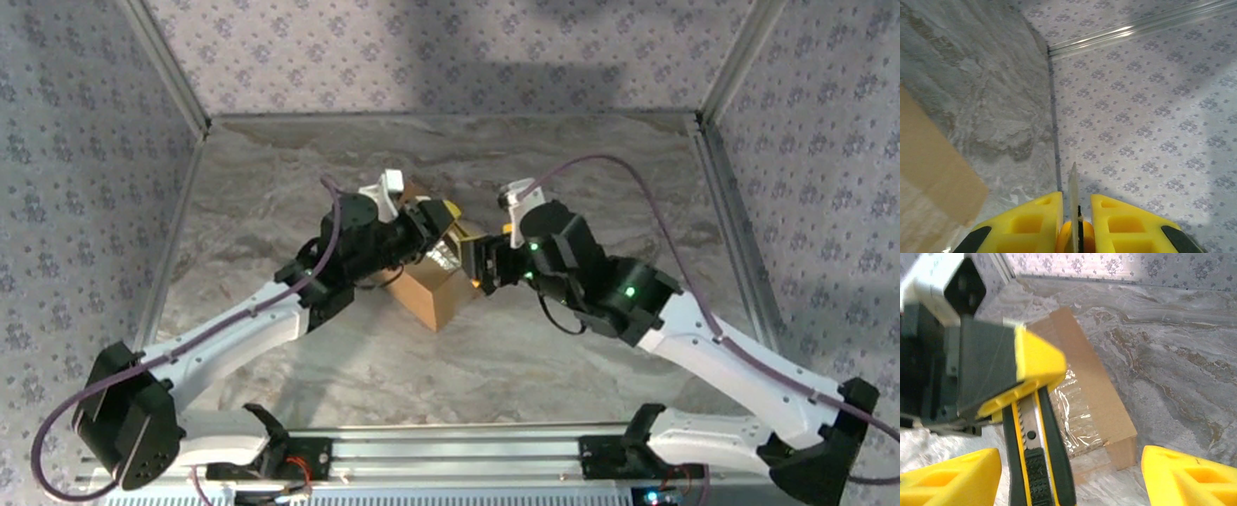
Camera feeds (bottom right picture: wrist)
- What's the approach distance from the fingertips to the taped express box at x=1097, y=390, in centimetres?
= 14.2
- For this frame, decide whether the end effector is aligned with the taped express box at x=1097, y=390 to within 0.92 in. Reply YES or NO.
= NO
